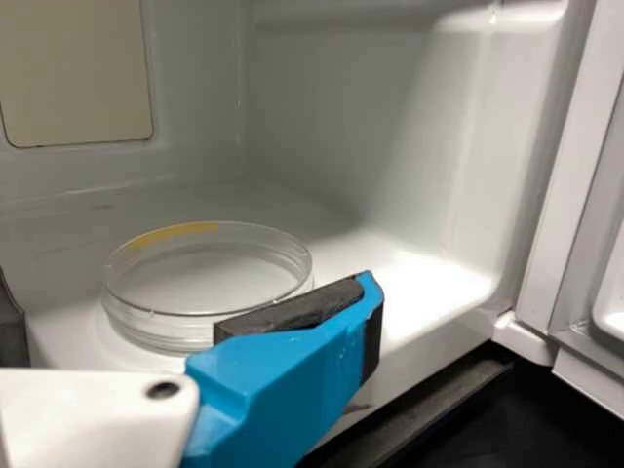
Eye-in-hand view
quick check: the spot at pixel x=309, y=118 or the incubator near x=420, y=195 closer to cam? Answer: The incubator near x=420, y=195 is nearer the lens.
